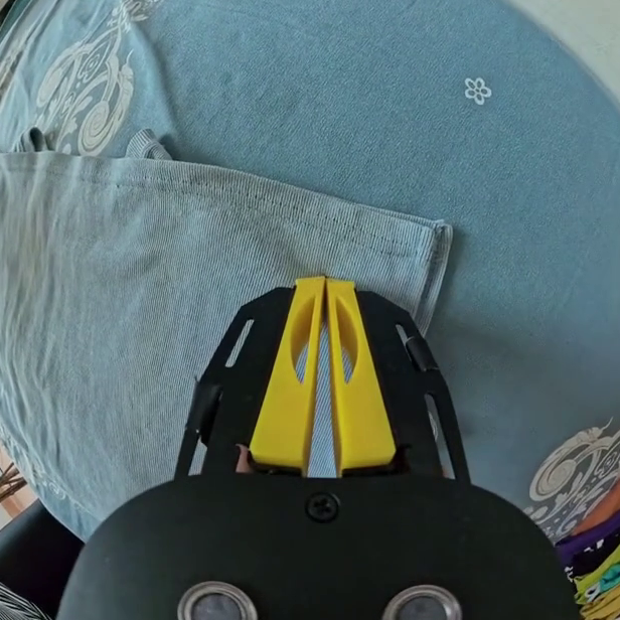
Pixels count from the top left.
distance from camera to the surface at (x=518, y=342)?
Its depth is about 22.4 cm.
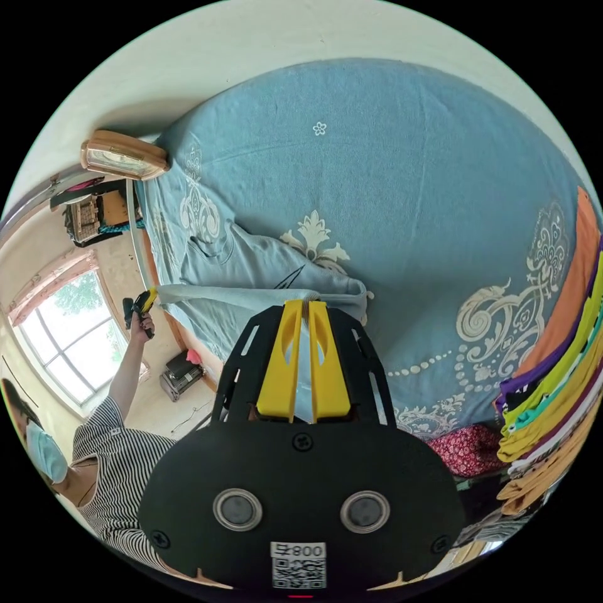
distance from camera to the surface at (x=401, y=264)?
Its depth is about 28.0 cm.
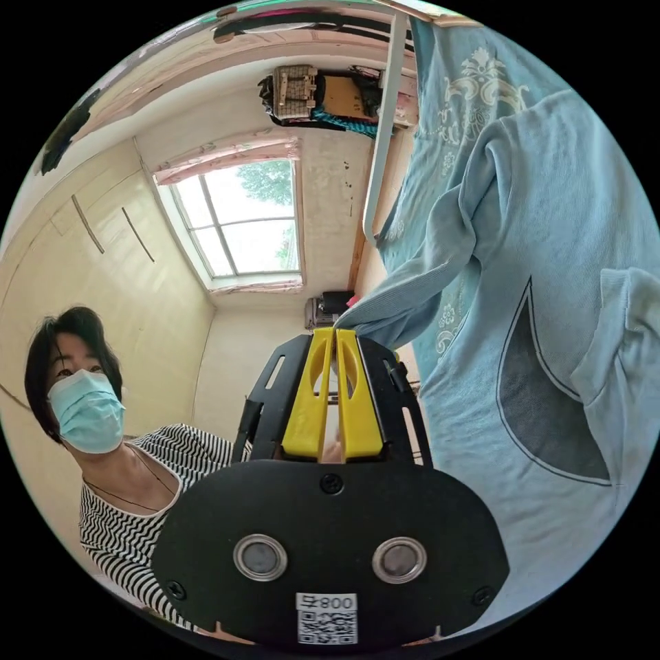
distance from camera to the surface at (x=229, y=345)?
Its depth is about 501.0 cm.
